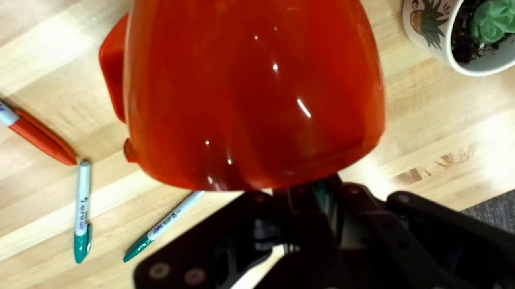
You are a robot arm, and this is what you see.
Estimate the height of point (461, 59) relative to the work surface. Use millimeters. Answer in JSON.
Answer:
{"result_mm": 44}
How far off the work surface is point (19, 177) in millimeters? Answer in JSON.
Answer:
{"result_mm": 0}
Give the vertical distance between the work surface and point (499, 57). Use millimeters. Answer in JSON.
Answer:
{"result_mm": 48}
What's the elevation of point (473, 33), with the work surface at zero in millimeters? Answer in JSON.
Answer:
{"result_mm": 46}
